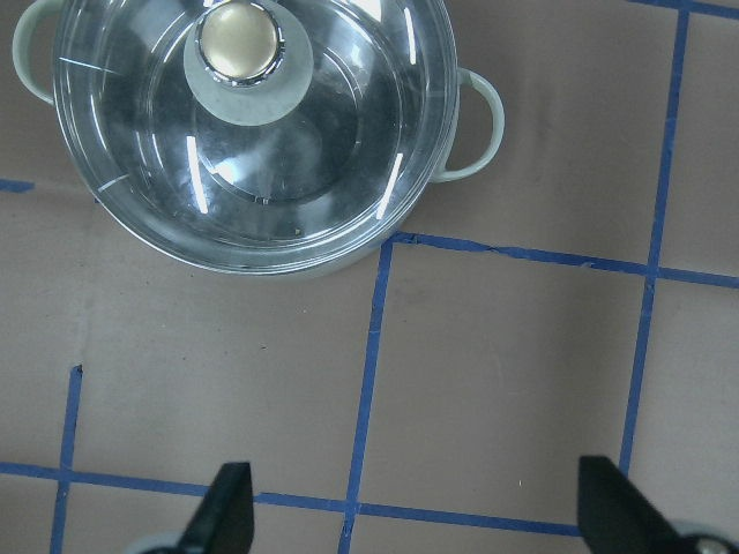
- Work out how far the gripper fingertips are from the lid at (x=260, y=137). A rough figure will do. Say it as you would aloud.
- thirty-two centimetres
